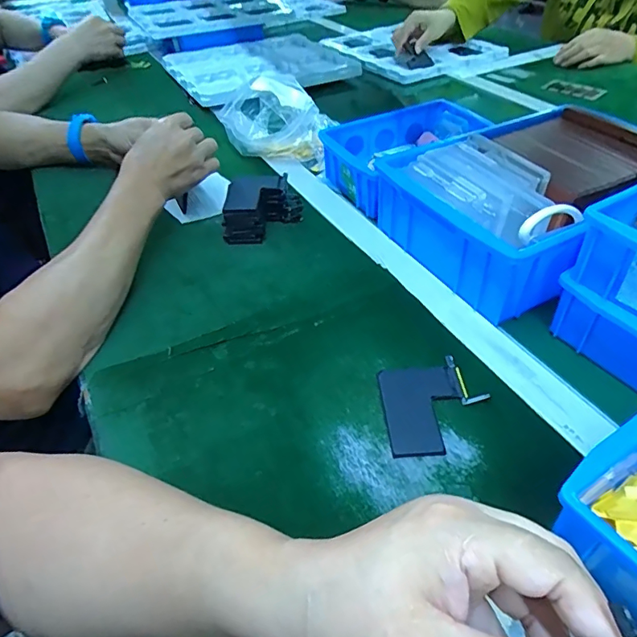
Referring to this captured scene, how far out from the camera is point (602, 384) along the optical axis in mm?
406

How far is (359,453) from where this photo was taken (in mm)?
339

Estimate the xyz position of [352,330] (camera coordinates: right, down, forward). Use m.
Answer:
(0.031, 0.010, 0.426)

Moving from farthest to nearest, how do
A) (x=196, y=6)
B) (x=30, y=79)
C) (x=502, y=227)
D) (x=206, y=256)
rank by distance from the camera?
(x=196, y=6), (x=30, y=79), (x=206, y=256), (x=502, y=227)

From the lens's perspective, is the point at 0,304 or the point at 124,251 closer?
the point at 0,304

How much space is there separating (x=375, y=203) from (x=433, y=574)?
0.44 metres

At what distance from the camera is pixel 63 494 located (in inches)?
9.82

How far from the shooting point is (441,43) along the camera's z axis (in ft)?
3.43

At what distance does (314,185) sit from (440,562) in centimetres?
52.9

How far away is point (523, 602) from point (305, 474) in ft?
0.56

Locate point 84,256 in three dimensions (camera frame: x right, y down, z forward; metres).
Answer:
(-0.200, -0.053, 0.408)

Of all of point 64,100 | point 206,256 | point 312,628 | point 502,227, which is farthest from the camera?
point 64,100

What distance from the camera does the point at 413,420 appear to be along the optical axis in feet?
1.16

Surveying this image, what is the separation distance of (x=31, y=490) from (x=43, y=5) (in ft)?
6.01

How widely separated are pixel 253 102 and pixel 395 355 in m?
0.47

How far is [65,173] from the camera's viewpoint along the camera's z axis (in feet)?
2.25

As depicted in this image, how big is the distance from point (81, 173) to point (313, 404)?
535 millimetres

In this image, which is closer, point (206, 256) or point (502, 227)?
point (502, 227)

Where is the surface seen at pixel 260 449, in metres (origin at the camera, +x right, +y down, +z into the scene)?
(-0.042, 0.094, 0.341)

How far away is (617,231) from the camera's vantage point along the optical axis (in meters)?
0.33

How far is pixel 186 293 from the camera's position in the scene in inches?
18.64

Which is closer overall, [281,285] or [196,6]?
[281,285]

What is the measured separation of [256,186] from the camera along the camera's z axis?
0.54 metres
